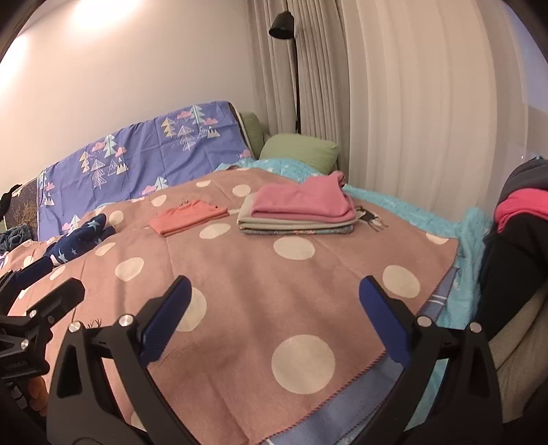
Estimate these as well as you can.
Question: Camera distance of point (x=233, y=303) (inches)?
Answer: 9.7

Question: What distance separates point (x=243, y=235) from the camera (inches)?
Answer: 14.9

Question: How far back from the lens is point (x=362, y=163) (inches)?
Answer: 37.0

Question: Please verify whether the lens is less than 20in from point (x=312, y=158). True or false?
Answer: False

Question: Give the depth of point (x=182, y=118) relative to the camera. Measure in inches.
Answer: 44.0

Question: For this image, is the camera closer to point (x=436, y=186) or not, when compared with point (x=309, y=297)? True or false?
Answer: False

